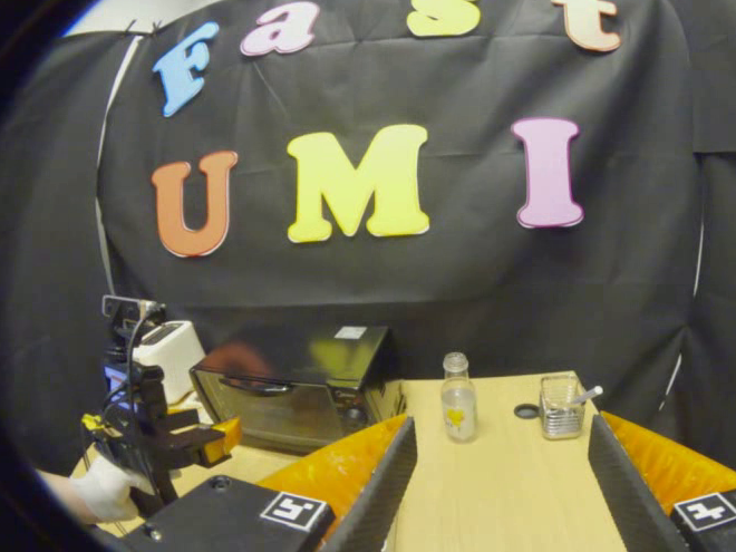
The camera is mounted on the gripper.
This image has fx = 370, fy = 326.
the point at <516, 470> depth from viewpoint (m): 0.472
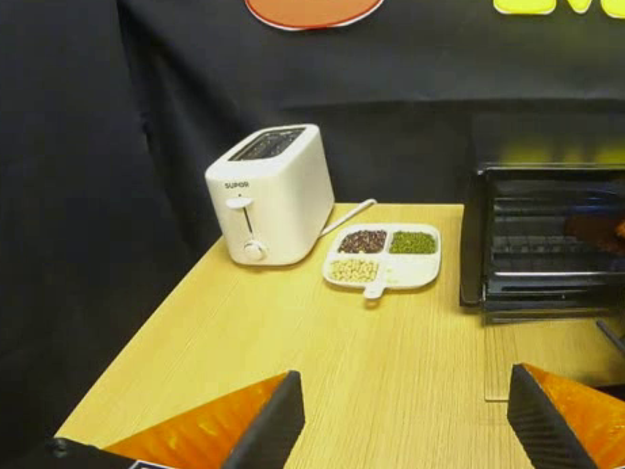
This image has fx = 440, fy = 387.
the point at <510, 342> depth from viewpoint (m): 0.398
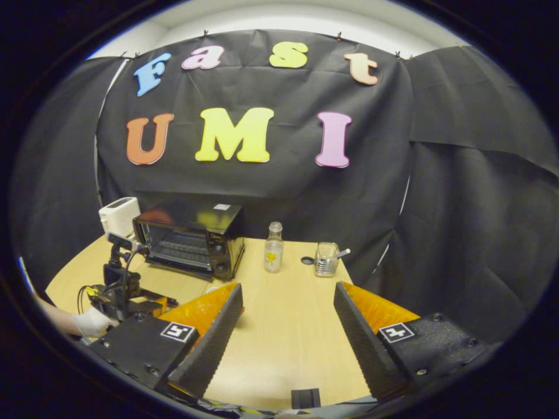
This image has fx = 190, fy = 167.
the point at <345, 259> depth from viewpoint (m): 0.993
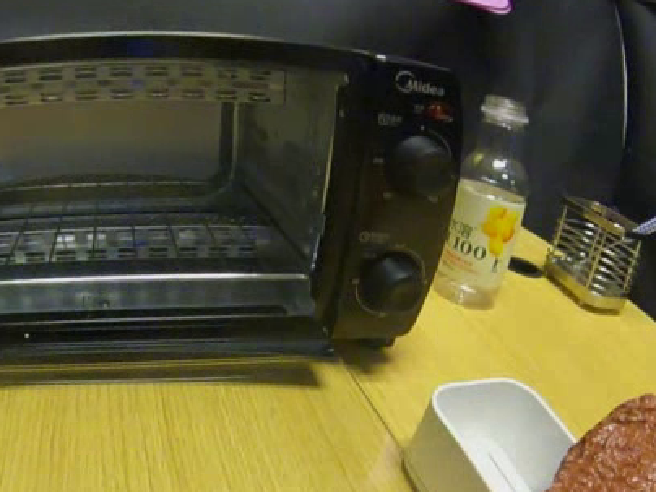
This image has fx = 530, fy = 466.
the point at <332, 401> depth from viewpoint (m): 0.260
